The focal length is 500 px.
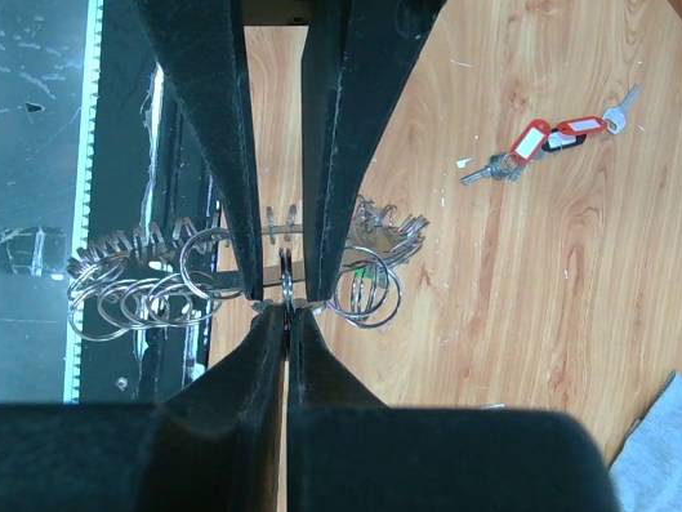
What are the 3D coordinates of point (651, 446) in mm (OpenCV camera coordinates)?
(328, 202, 546)

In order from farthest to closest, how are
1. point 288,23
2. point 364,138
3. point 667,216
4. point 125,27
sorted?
point 667,216 → point 125,27 → point 288,23 → point 364,138

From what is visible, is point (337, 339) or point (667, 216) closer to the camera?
point (337, 339)

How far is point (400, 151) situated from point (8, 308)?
1.291ft

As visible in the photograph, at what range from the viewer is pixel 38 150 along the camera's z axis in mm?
428

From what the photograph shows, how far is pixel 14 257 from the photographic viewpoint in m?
0.435

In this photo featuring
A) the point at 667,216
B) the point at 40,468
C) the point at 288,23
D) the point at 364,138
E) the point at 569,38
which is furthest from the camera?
the point at 667,216

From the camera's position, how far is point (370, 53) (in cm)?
9.3

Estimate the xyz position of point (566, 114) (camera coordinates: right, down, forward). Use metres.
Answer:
(0.223, -0.141, 0.507)

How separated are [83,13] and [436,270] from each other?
1.313 ft

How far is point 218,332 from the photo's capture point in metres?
0.475

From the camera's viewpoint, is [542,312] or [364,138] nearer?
[364,138]

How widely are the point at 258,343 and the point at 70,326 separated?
1.367 ft

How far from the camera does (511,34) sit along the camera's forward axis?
1.606 ft

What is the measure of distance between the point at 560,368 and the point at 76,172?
516mm

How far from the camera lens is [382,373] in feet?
1.663

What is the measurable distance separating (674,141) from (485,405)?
33.4 centimetres

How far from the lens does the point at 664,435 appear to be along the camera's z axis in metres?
0.544

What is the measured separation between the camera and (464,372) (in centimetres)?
52.1

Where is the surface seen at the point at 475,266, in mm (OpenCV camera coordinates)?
(133, 10, 510)

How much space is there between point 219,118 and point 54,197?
41.2cm

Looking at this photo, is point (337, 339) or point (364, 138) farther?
point (337, 339)

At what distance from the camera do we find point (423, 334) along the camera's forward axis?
50.9cm
